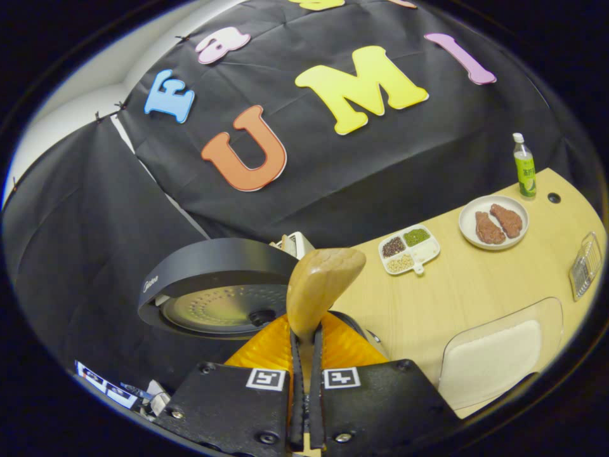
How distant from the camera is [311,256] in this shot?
9.9 centimetres

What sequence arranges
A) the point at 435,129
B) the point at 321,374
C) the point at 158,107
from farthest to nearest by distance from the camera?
the point at 158,107 → the point at 435,129 → the point at 321,374

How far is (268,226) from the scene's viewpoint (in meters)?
0.819

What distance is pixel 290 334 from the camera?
10.6cm

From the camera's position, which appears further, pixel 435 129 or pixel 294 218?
pixel 294 218

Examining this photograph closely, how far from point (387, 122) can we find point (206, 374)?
28.38 inches

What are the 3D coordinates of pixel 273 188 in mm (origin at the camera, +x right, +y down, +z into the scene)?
(-113, -168, 729)

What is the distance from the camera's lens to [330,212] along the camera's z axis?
28.93 inches

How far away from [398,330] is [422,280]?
0.152 metres

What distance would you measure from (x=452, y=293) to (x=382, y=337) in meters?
0.191

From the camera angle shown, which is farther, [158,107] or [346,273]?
[158,107]

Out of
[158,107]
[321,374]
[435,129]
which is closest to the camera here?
[321,374]

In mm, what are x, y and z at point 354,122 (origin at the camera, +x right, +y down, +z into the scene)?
(160, -384, 556)

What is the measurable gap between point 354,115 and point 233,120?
0.425m

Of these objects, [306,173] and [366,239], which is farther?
[366,239]

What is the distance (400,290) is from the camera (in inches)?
17.41

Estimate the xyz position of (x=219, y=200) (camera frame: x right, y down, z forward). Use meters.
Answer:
(-0.344, -0.129, 0.771)

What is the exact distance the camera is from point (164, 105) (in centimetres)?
55.1

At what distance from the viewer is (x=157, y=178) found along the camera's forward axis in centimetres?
66.0

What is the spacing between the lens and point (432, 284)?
1.293 feet

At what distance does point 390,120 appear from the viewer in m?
0.520

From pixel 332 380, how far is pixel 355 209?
27.11 inches

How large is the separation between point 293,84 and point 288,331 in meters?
0.738
